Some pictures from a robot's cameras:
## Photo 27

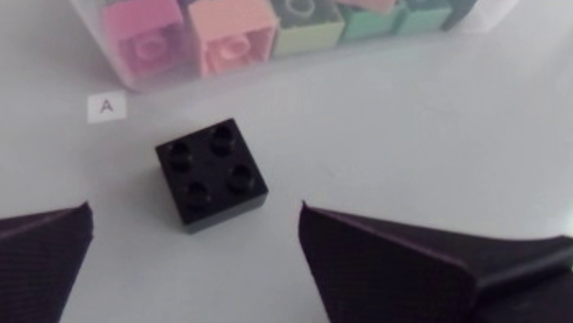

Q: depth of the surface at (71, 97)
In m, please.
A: 0.147 meters
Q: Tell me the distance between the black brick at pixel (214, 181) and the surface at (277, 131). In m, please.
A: 0.042 meters
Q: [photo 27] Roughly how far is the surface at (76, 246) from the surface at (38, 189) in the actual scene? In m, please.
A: 0.066 meters
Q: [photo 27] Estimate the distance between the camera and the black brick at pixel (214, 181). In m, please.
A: 0.126 meters
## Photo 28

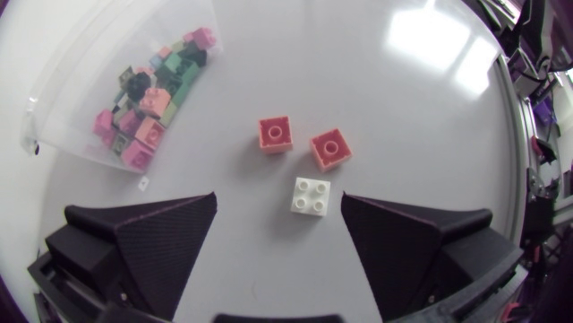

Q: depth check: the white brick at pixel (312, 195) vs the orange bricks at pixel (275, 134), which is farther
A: the orange bricks
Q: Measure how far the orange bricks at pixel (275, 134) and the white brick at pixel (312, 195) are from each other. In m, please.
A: 0.071 meters
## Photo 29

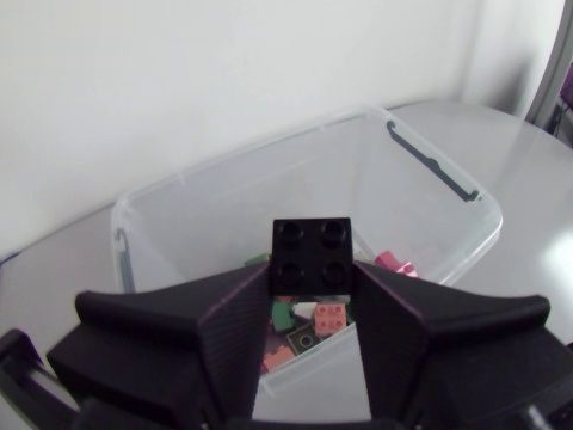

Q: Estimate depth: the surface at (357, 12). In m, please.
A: 0.377 meters
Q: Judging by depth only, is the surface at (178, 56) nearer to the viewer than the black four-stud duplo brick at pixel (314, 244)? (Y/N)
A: N
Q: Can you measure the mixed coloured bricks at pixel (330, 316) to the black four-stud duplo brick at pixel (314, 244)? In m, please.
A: 0.185 meters
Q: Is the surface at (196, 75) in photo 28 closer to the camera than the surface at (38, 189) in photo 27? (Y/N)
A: N
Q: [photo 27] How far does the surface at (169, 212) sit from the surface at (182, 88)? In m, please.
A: 0.057 meters
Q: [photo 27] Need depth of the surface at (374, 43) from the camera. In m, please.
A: 0.183 meters
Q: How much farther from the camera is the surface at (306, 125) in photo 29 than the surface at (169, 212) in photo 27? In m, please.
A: 0.106 meters
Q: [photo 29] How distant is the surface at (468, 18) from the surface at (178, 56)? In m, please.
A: 0.703 meters
